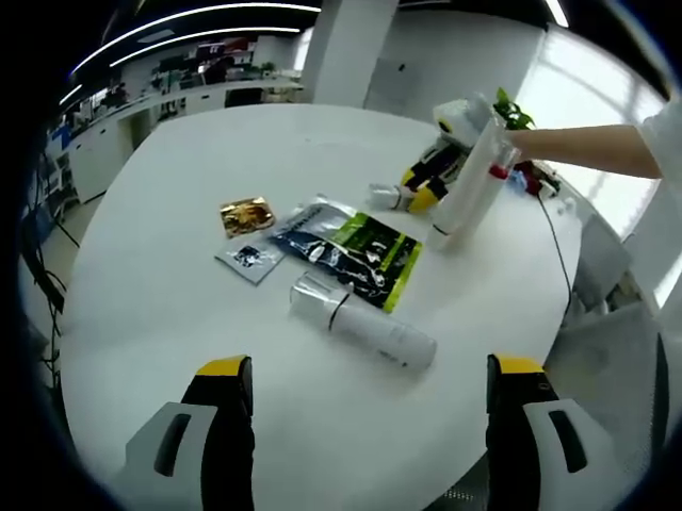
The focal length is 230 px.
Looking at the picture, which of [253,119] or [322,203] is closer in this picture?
[322,203]

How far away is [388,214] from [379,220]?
2.5 cm

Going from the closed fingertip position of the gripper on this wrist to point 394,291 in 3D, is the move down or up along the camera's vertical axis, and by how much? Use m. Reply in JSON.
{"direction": "up", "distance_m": 0.022}

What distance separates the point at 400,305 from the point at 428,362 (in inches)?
2.80

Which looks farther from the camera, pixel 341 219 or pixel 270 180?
pixel 270 180

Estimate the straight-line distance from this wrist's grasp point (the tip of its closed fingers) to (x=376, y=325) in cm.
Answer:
4.0

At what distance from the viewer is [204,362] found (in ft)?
0.420

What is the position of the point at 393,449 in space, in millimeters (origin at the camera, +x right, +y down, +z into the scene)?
(22, 136, 121)

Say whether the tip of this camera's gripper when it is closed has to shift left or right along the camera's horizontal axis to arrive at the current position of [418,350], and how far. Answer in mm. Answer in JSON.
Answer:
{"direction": "right", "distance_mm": 43}

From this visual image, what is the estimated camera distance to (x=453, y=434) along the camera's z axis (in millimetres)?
133

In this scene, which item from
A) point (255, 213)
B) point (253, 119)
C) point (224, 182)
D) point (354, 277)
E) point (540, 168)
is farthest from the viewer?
point (540, 168)

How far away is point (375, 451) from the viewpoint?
0.118 metres

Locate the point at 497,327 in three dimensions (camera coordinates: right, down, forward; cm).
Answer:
(15.6, 7.6, 22.2)

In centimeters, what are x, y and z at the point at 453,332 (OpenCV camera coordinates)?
(9.0, 7.0, 20.5)

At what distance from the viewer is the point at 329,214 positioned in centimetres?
27.8

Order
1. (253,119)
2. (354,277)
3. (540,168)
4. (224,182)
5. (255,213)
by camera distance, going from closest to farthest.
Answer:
(354,277) → (255,213) → (224,182) → (253,119) → (540,168)

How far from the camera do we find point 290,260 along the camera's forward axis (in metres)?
0.216

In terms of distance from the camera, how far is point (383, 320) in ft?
0.547

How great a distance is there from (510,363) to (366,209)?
266mm

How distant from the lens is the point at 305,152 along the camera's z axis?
0.403 m

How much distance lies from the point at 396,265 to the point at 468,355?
122 mm

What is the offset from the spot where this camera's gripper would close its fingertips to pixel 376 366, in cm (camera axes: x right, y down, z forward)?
(1.4, 3.3, 4.2)

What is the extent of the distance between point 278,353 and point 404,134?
825 mm

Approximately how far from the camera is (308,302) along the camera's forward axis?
170mm

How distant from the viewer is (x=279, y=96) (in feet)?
7.728

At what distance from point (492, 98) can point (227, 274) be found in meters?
2.678

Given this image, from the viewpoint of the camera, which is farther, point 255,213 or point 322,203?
point 322,203
